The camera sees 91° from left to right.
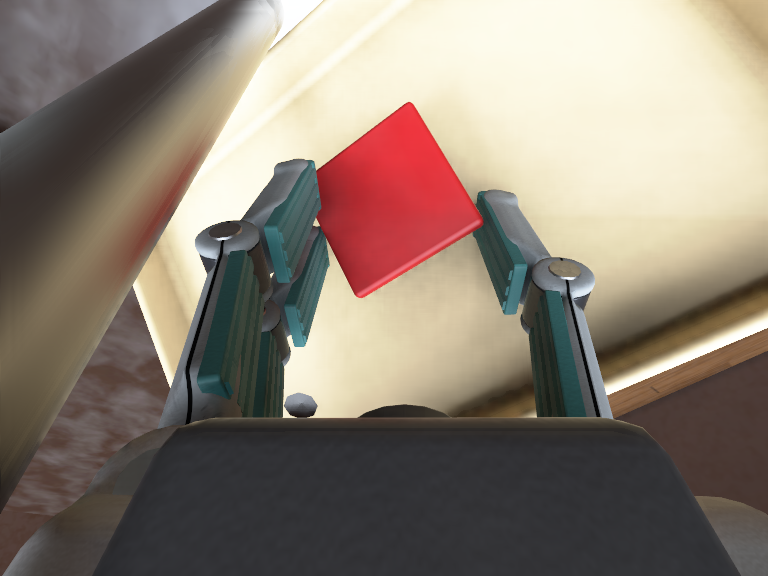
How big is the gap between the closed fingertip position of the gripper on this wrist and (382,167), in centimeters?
2.6

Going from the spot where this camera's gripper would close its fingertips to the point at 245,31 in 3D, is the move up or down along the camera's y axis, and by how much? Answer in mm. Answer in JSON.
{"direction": "up", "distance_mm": 48}

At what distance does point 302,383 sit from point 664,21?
0.197 m

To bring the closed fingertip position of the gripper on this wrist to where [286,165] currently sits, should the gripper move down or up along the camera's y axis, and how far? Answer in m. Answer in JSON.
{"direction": "up", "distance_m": 0.023}

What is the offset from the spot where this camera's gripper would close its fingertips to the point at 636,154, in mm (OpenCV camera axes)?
(84, -29, 2)

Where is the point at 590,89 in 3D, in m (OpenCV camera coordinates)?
(0.076, -0.073, 0.139)

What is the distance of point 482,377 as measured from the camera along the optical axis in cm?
14.8

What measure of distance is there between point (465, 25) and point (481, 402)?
0.501 ft

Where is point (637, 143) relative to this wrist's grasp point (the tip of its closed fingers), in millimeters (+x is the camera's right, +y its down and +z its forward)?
(84, -33, 2)

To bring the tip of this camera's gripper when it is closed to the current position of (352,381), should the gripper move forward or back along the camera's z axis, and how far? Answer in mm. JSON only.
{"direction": "forward", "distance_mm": 36}

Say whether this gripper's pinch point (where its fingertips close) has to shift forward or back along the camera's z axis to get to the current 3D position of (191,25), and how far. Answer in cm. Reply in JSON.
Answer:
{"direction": "back", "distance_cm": 5.2}

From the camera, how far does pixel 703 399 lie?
7.551 ft

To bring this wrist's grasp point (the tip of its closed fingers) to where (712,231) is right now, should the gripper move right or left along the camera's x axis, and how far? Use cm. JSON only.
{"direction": "right", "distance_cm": 10.3}

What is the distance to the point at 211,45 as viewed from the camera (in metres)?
0.076

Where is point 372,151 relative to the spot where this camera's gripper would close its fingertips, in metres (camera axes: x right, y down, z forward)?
(-0.009, -0.032, 0.005)

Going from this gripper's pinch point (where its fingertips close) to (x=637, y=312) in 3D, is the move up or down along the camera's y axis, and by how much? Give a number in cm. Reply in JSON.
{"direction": "down", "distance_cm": 2.6}

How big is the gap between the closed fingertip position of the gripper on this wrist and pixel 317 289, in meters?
0.035

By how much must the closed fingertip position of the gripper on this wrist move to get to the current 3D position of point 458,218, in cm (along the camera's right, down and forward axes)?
(1.9, -0.5, -0.6)

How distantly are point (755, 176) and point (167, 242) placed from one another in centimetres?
25.4

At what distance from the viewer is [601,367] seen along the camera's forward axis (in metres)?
0.128
